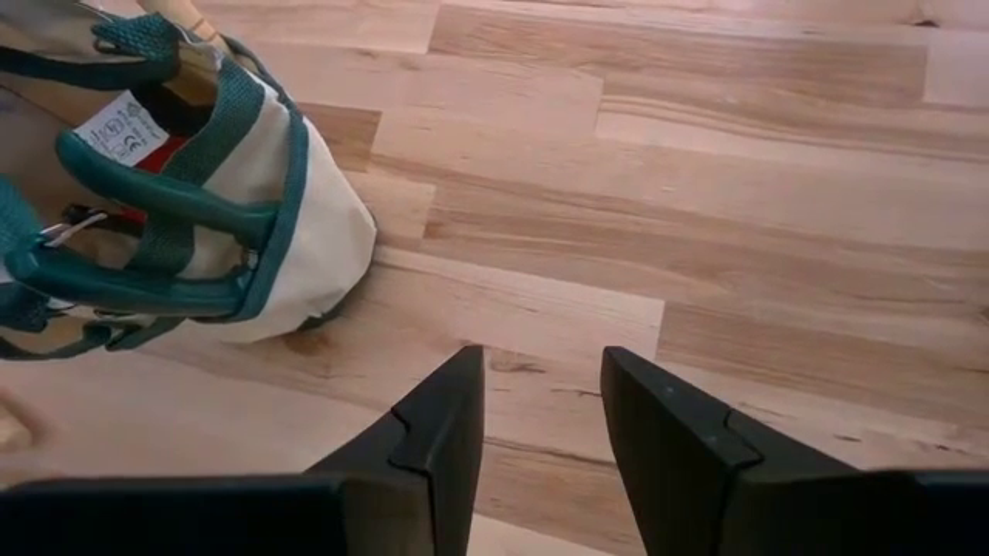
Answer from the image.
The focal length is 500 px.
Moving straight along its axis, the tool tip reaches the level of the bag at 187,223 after 0.076 meters.
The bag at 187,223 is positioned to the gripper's left.
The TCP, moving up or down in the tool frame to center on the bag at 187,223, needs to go 0.013 meters up.
